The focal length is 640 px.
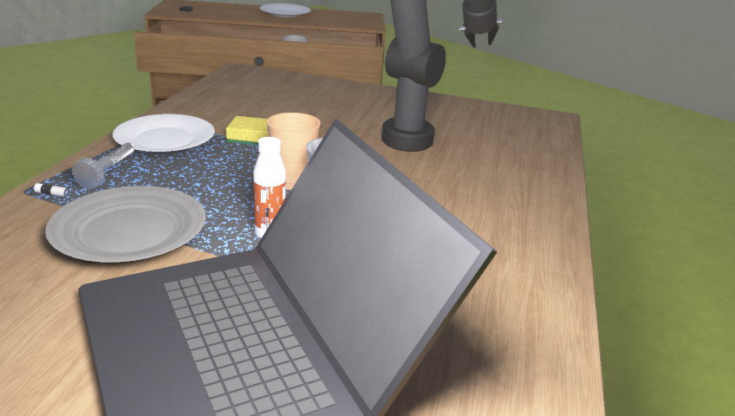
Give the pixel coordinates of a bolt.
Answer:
(94, 170)

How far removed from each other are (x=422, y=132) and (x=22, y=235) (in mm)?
699

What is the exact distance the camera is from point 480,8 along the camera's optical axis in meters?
1.301

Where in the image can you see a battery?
(51, 190)

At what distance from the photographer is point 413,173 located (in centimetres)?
114.5

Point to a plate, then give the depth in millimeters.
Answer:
(164,133), 1216 millimeters

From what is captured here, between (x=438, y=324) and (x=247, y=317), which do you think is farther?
(x=247, y=317)

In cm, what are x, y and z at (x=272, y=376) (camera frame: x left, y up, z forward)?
(9.8, -17.4, 66.5)

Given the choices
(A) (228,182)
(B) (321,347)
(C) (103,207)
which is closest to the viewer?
(B) (321,347)

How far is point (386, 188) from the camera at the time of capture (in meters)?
0.717

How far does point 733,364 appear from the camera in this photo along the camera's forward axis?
1.683 m

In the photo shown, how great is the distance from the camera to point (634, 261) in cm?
209.8

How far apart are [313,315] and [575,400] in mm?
300

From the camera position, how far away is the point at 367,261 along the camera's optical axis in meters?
0.699

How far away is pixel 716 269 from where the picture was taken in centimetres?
209.1

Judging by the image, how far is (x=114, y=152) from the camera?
1061 mm

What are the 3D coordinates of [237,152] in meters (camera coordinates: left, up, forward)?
(0.238, 0.102, 1.173)

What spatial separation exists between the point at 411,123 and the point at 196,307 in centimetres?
61.3

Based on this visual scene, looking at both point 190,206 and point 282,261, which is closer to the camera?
point 282,261

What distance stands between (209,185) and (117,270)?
0.857 ft
